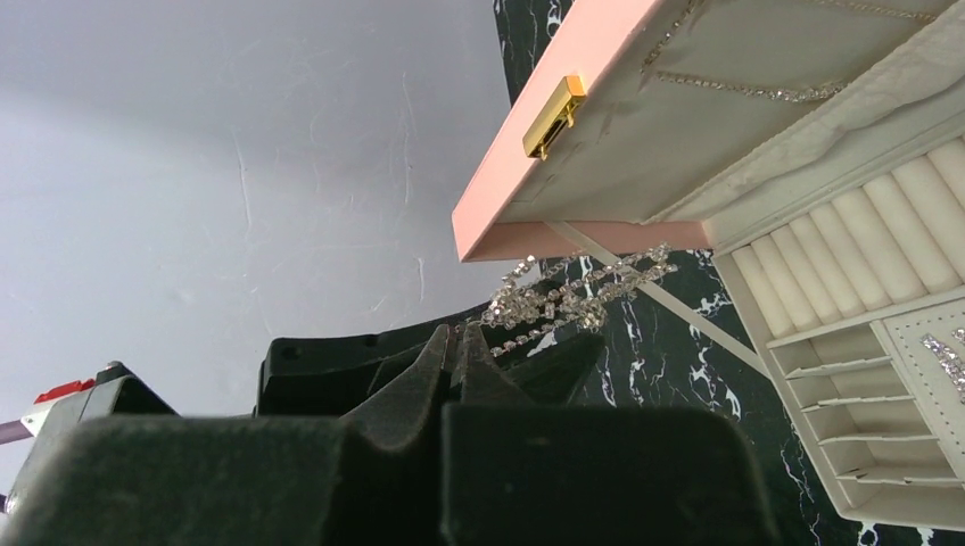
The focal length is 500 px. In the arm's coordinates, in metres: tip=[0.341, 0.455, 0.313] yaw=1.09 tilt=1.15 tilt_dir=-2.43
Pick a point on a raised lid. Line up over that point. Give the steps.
Raised lid: at (593, 126)
Spot straight below the gripper: (878, 210)
Error right in the picture ≈ -0.044 m
Error up in the picture ≈ 0.045 m
Picture right, in the arm's axes = (cos(yaw), sin(yaw)) = (cos(1.09), sin(1.09)) = (0.462, 0.887)
Picture up, in the arm's axes = (-sin(yaw), cos(yaw)) = (-0.887, 0.462)
Move = error right · picture right + error up · picture up = -0.044 · (0.462, 0.887) + 0.045 · (-0.887, 0.462) = (-0.060, -0.018) m
Goal = tip + move = (0.341, 0.455) + (-0.060, -0.018) = (0.281, 0.437) m
Length of the move = √((-0.060)² + (-0.018)²) = 0.063 m
Lined up already (within 0.02 m)? 0.063 ≥ 0.02, so no
